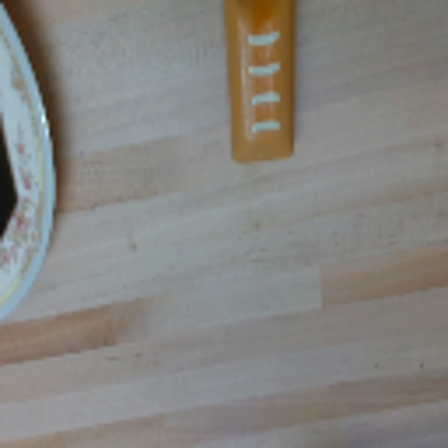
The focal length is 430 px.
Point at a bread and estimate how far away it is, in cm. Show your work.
Location: (260, 78)
Endpoints: (229, 82), (292, 82)
Size in pixels = 292 - 229 = 63 px
Real size: about 4.5 cm
Depth = focal length * real size / size in pixels = 430 * 4.5 / 63 = 30.7 cm
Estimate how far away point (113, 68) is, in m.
0.322
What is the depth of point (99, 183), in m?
0.355
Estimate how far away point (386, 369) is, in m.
0.427
